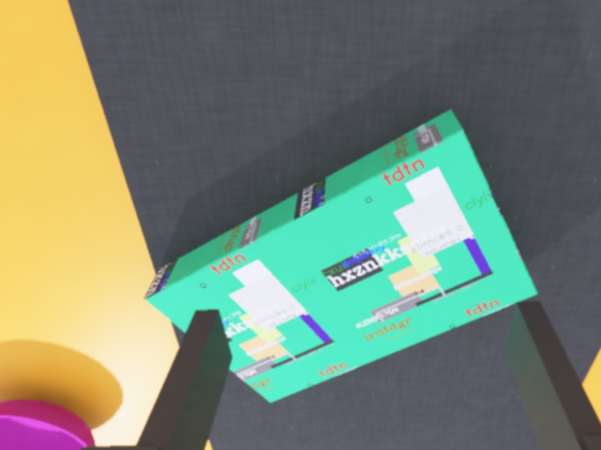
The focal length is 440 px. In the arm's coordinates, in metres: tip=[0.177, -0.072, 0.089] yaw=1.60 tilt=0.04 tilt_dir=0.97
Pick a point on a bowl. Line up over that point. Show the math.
Bowl: pixel (26, 440)
Going straight down, the gripper lands at: (358, 189)
Offset right in the image ≈ -0.291 m
Offset up in the image ≈ -0.243 m
Image right, in the arm's axes = (cos(yaw), sin(yaw)) = (cos(1.60), sin(1.60)) = (-0.029, 1.000)
Image up, in the arm's axes = (-sin(yaw), cos(yaw)) = (-1.000, -0.029)
Move = offset right × image right + offset up × image up = -0.291 × (-0.029, 1.000) + (-0.243) × (-1.000, -0.029) = (0.251, -0.284) m
Target = tip + move = (0.177, -0.072) + (0.251, -0.284) = (0.428, -0.356) m
Distance to move = √(0.251² + (-0.284)²) = 0.379 m
Already lined up (within 0.02 m)? 0.379 ≥ 0.02, so no
